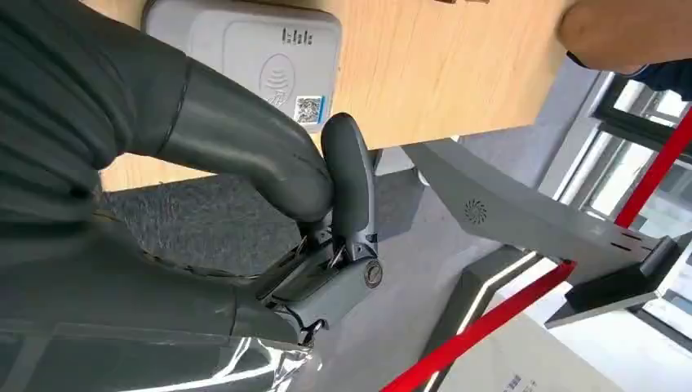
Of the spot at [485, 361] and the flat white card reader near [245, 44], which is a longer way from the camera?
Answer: the spot at [485, 361]
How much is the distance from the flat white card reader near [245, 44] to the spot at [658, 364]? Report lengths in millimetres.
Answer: 3837 millimetres
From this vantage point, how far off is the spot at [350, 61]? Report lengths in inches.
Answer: 12 inches
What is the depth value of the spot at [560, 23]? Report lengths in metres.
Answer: 0.49 metres
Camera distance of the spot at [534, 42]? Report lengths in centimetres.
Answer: 48 centimetres
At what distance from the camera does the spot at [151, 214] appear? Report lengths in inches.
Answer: 42 inches
